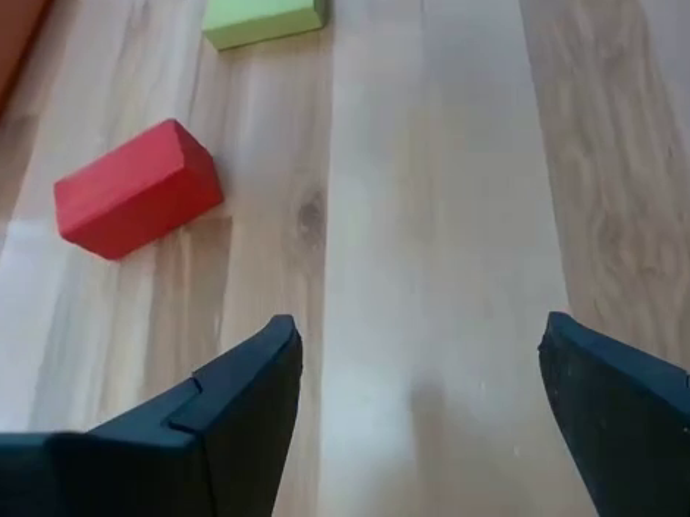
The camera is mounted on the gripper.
Q1. Would a hand coming straight in from the left edge of the frame pass the green block at x=251, y=15's horizontal position before reaching the red block at x=147, y=187's?
A: yes
B: no
A1. B

Q2. Would the left-right distance between the red block at x=147, y=187 and the green block at x=251, y=15 start shrinking if the red block at x=147, y=187 rolled toward the left of the picture?
A: yes
B: no
A2. B

Q3. If you crop this photo a little at a time from the bottom edge, which of the green block at x=251, y=15 or the red block at x=147, y=187 gets cut off first?
A: the green block
B: the red block
A3. B

